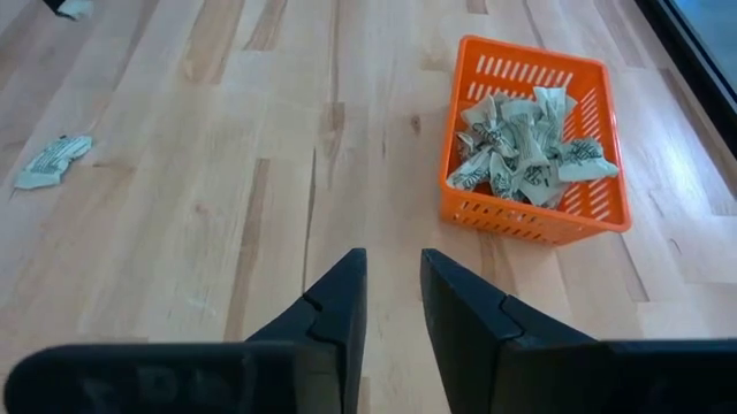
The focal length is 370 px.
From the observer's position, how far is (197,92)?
0.322 m

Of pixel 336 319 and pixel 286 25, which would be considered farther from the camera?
pixel 286 25

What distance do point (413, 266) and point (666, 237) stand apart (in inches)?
7.54

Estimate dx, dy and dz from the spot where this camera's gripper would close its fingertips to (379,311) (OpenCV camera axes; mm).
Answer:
(-2, 48, 126)

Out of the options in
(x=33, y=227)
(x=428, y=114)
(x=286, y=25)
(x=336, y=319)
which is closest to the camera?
(x=336, y=319)

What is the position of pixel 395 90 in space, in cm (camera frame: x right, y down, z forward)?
(2.6, -10.4, 33.8)

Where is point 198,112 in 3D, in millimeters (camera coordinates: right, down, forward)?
(-140, -78, 312)

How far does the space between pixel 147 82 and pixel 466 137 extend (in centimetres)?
27.5

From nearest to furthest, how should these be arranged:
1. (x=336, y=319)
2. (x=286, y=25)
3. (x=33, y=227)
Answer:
(x=336, y=319) < (x=33, y=227) < (x=286, y=25)

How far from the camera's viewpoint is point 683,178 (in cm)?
30.4

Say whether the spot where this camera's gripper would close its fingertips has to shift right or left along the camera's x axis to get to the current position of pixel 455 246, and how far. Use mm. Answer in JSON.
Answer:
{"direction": "right", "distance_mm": 51}

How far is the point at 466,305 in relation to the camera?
0.072m

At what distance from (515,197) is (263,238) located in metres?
0.177

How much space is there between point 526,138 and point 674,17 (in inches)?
11.60

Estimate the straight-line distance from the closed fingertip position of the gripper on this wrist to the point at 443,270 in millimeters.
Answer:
22

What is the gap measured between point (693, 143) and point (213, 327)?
411mm

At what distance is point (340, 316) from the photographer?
0.067 m

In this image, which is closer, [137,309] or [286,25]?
[137,309]

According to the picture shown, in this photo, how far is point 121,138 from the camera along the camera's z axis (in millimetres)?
292

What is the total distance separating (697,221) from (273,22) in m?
0.410

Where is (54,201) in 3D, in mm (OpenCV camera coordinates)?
(-219, -2, 261)

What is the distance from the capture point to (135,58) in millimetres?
340

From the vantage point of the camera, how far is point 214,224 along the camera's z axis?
0.852ft

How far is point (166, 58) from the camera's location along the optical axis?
0.343 meters

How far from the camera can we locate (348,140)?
30.5 centimetres

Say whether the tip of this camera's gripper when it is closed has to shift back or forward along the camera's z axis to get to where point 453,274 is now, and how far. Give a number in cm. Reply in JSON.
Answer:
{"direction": "back", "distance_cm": 2.2}

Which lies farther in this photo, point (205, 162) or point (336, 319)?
point (205, 162)
